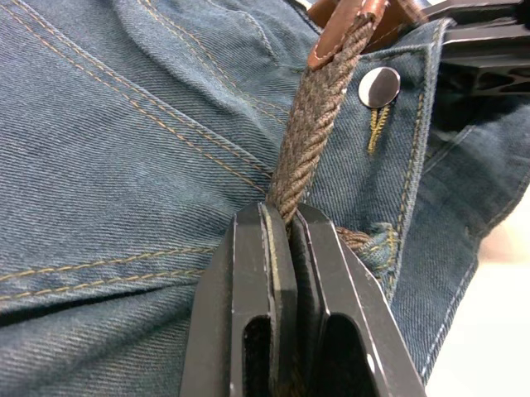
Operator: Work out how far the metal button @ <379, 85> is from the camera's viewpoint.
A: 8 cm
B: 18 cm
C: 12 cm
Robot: C
